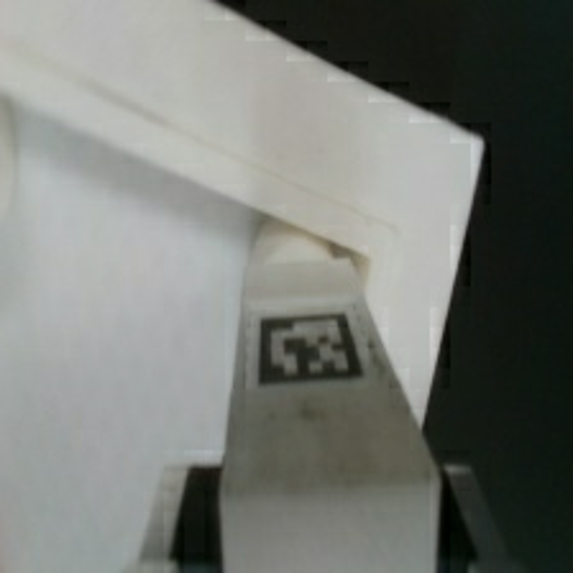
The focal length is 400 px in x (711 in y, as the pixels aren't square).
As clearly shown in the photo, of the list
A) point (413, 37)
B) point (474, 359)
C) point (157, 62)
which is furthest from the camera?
point (474, 359)

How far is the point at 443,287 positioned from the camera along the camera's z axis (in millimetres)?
128

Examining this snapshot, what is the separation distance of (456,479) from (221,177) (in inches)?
3.01

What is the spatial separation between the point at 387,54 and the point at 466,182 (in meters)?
0.04

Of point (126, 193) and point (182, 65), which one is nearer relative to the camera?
point (182, 65)

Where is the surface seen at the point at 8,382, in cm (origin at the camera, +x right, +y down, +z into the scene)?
(-10.9, 2.2, 15.6)

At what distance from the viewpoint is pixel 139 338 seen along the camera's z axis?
0.509 feet

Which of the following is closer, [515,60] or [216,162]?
[216,162]

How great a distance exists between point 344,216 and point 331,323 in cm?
3.7

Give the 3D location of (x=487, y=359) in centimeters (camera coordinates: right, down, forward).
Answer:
(7.9, 1.8, 16.4)

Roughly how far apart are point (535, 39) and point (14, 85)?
166 mm

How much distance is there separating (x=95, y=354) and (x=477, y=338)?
14.9 centimetres

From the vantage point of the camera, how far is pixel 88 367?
15.6 cm

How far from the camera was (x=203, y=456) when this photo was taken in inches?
6.53

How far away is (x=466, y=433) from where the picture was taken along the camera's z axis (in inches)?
6.69

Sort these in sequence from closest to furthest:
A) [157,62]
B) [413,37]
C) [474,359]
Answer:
[157,62] → [413,37] → [474,359]

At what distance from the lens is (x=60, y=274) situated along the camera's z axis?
149 mm

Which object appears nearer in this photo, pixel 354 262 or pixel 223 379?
pixel 354 262

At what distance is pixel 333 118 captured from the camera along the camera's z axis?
0.12 m

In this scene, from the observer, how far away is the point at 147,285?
151 millimetres

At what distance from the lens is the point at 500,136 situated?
0.15 meters

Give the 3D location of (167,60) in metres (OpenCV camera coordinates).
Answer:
(-0.034, -0.035, 0.112)
